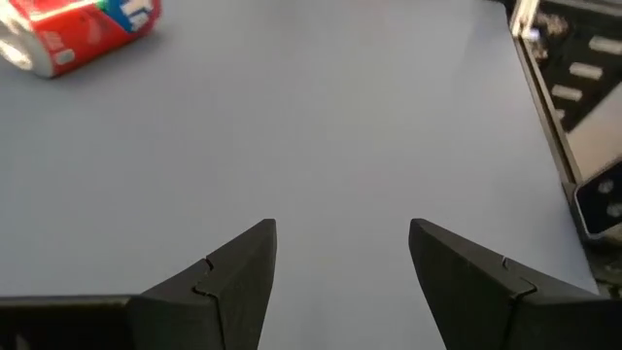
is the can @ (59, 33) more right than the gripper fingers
no
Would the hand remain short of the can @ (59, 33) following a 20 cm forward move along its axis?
no
